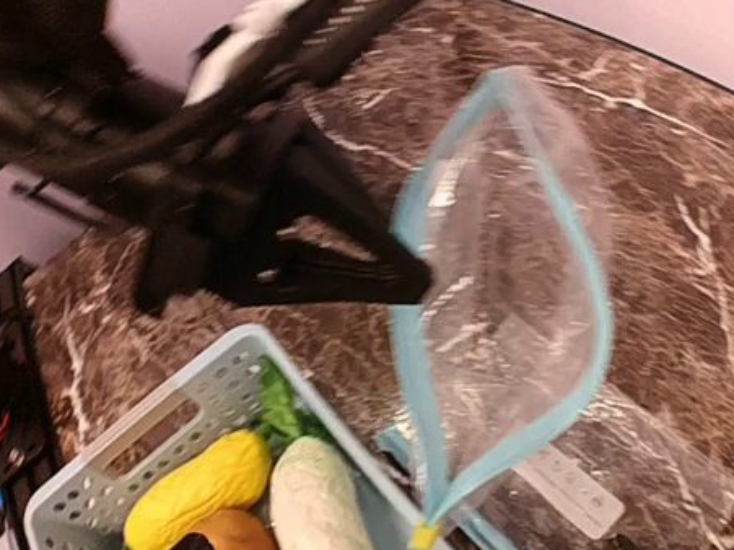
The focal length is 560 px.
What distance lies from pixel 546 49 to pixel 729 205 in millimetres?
292

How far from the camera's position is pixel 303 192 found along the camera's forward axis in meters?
0.18

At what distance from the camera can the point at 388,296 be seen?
0.726ft

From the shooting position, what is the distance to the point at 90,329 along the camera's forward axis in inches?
19.76

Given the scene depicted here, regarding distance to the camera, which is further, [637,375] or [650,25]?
[650,25]

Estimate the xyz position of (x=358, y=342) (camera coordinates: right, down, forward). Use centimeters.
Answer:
(-0.6, 5.0, 40.9)

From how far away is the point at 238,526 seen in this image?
0.979ft

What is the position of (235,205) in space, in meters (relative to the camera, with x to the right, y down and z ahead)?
(-0.039, -0.021, 0.163)

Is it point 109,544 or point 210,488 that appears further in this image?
point 109,544

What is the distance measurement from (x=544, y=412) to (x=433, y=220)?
0.09 metres

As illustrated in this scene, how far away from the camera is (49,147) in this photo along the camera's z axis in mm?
166

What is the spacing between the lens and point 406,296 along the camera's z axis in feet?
0.73

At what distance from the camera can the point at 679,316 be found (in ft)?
1.13

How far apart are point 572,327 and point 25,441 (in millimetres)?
468

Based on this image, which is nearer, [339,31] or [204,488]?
[339,31]

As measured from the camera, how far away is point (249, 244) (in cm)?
19.5

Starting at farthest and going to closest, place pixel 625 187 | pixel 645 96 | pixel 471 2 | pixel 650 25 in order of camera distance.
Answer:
pixel 471 2
pixel 650 25
pixel 645 96
pixel 625 187

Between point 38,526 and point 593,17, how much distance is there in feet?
2.44

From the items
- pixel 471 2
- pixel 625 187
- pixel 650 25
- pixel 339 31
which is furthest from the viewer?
pixel 471 2

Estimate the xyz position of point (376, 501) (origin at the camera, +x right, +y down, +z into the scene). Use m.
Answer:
(0.005, 0.140, 0.326)

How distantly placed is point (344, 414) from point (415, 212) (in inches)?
8.02

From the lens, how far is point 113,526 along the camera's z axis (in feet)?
1.11

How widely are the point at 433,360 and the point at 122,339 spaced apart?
14.01 inches
